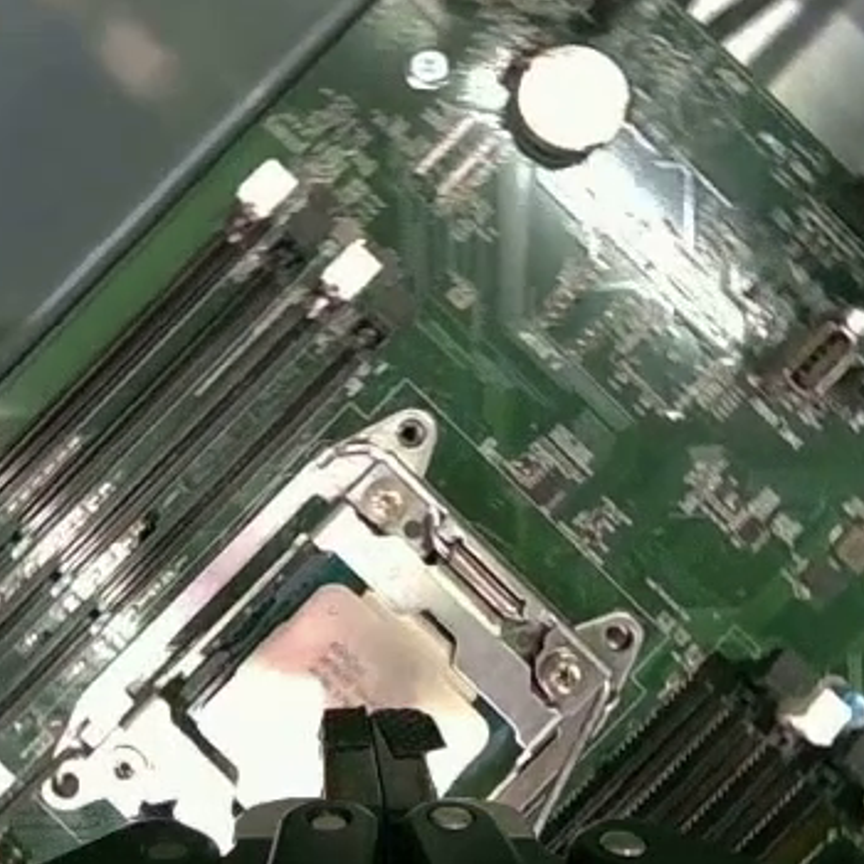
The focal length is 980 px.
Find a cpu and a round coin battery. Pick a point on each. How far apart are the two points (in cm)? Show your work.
Cpu: at (307, 670), depth ≈ 17.9 cm
Round coin battery: at (573, 92), depth ≈ 18.3 cm
Offset in the image plane ≈ 11.8 cm
Depth offset = 18.3 − 17.9 = 0.4 cm
Straight-line distance = √(offset in the image plane² + depth offset²) = √(11.8² + 0.4²) = 11.8 cm
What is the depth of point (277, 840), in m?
0.10
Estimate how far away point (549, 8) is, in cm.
18.8
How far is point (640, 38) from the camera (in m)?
0.19
